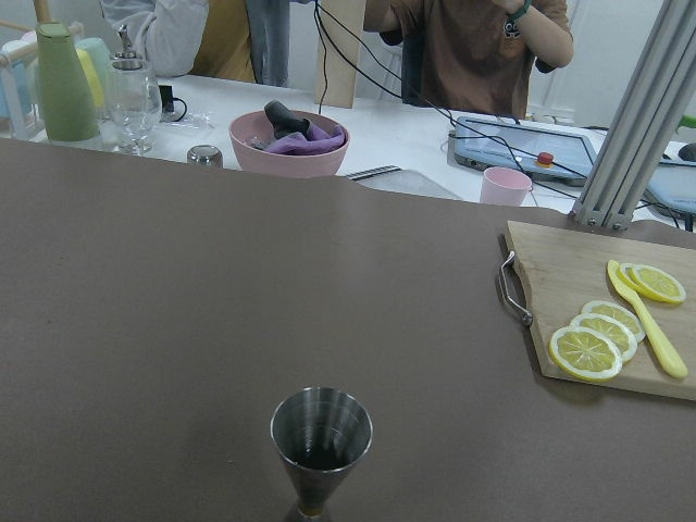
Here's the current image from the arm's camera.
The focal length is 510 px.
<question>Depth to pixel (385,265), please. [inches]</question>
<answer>21.3 inches</answer>
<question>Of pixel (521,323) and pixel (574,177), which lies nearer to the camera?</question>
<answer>Pixel (521,323)</answer>
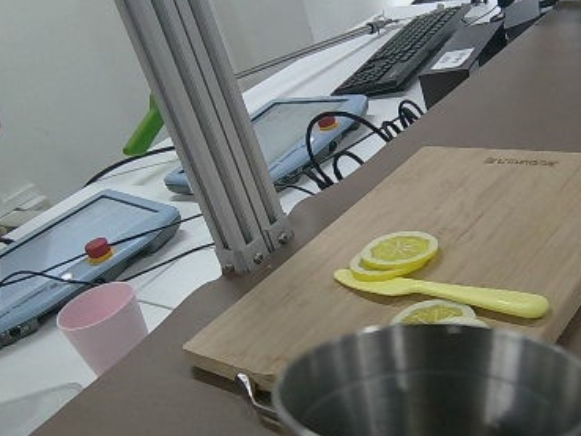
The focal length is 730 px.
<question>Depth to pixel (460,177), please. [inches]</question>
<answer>25.0 inches</answer>
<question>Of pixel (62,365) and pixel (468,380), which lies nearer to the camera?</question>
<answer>Pixel (468,380)</answer>
